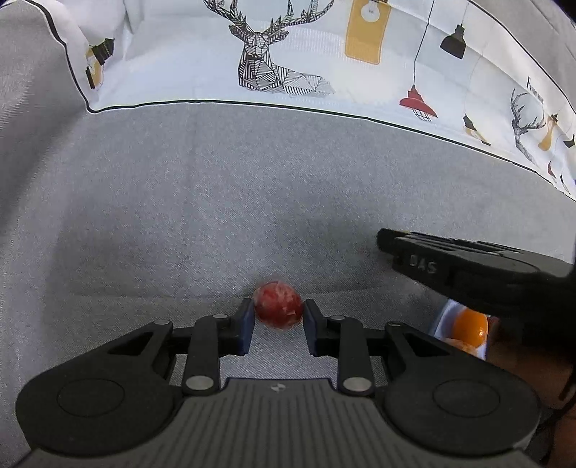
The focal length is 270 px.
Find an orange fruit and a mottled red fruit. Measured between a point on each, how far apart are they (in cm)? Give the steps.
Orange fruit: pixel (470, 327), depth ~ 17.8 cm
Mottled red fruit: pixel (278, 305), depth ~ 14.6 cm
Gap in the image plane ~ 16.8 cm
Depth gap = 17.8 - 14.6 = 3.2 cm
Total distance = sqrt(gap in the image plane**2 + depth gap**2) = sqrt(16.8**2 + 3.2**2) = 17.1 cm
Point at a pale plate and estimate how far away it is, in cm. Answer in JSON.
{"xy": [444, 320], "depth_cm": 19.1}
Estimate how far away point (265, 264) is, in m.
0.20
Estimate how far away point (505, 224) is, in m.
0.29
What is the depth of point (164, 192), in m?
0.20
